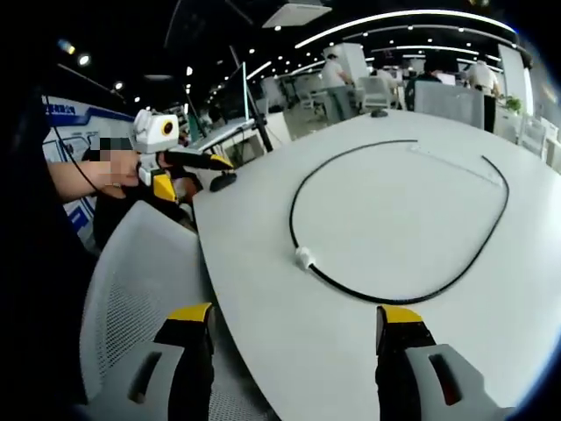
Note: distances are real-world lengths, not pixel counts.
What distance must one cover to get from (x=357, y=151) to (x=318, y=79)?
5412mm

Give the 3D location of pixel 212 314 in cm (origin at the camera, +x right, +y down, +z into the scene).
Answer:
(-4.5, 5.7, 9.3)

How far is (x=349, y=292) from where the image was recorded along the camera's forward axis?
194mm

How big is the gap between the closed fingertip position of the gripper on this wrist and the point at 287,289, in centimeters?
10.6

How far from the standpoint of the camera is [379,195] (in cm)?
31.4

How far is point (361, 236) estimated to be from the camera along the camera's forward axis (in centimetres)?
25.6

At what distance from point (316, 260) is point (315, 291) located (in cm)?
5.0

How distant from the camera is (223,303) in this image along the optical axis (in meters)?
0.23

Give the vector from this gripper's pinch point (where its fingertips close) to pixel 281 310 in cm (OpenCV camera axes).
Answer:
(-1.3, 5.0, 7.9)

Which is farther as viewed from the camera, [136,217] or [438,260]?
[136,217]

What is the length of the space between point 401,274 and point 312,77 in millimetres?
5926

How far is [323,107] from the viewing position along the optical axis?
3.85 metres

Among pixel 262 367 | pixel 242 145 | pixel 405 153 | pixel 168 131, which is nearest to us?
pixel 262 367

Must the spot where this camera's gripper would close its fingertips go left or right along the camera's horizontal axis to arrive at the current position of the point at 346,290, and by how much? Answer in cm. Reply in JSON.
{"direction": "right", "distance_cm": 6.3}

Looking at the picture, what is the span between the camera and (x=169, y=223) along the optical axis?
0.35 metres

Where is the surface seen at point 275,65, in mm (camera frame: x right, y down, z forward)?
(-405, -4678, 4253)

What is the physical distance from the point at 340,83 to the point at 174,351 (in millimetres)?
3607

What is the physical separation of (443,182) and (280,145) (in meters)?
1.91

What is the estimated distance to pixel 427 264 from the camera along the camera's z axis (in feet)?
0.60

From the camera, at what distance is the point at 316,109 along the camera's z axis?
403.2cm

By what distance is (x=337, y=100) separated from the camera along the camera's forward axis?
2.85 m

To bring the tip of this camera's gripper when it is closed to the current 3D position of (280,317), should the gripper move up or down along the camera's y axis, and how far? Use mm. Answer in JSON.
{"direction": "down", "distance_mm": 56}

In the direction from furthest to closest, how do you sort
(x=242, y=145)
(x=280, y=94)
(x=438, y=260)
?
(x=280, y=94), (x=242, y=145), (x=438, y=260)

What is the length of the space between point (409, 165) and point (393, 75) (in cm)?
329.3

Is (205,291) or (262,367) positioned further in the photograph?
(205,291)

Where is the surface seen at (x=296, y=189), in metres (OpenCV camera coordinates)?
(0.017, -0.061, 0.399)

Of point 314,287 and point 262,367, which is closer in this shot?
point 262,367
